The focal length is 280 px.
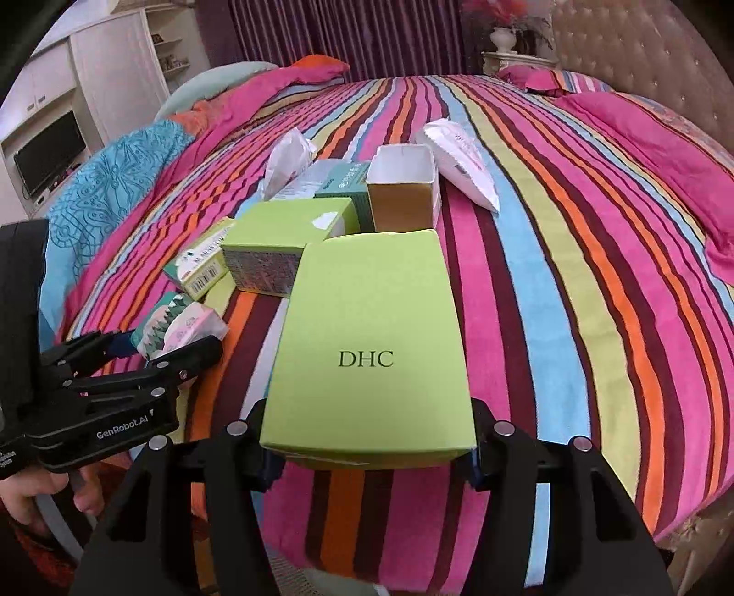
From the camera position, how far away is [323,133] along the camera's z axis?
1.419 ft

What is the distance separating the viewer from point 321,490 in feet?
0.365

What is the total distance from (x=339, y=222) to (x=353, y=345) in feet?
0.336

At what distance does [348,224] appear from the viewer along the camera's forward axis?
0.174 meters

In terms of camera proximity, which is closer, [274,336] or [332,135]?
[274,336]

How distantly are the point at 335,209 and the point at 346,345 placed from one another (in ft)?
0.368

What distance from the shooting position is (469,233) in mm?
200

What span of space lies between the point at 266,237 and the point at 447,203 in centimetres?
15.4

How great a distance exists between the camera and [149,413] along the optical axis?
83 millimetres

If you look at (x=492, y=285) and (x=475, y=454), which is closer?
(x=475, y=454)

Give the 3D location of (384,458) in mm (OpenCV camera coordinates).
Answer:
(4, 44, 71)

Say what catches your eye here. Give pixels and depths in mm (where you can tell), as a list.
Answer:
- TV (45, 155)
- blue quilt (110, 183)
- lime-green DHC box (372, 349): 82 mm
- open gold-sided box (404, 187): 116 mm

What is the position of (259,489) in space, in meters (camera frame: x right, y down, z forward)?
(-0.031, 0.053, 0.062)

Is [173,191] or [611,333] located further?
[173,191]

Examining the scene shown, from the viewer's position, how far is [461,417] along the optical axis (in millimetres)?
69

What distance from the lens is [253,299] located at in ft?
0.644

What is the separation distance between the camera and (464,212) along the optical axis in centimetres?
21.8

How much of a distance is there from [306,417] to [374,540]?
8.4cm
